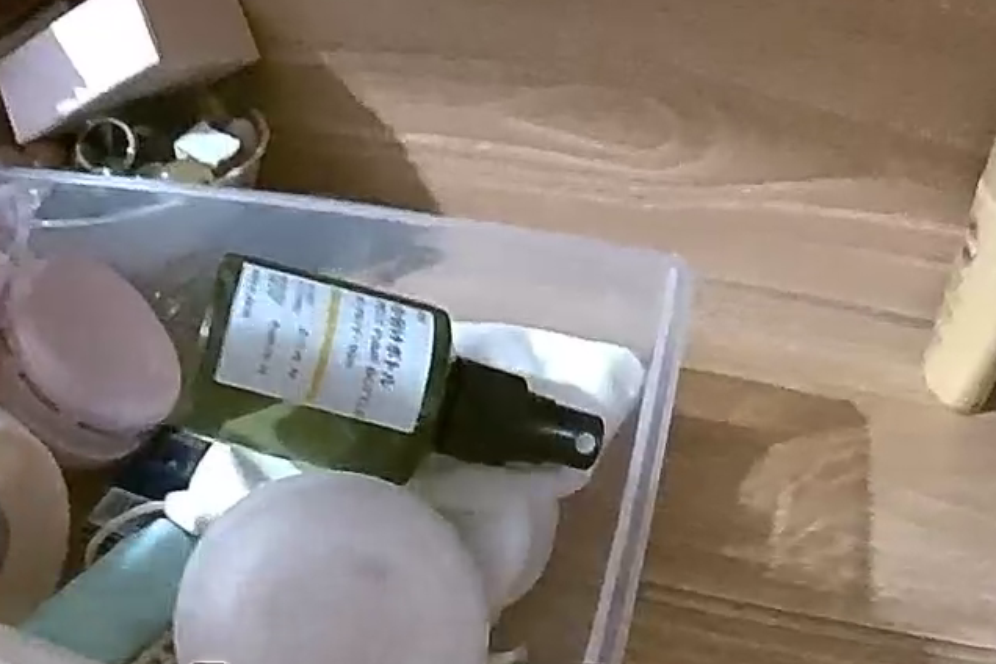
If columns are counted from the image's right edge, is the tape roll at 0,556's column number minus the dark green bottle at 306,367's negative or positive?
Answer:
positive
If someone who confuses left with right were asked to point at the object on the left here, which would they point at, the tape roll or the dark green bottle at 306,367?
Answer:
the dark green bottle
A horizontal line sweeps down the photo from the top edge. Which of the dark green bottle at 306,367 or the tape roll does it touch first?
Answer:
the dark green bottle
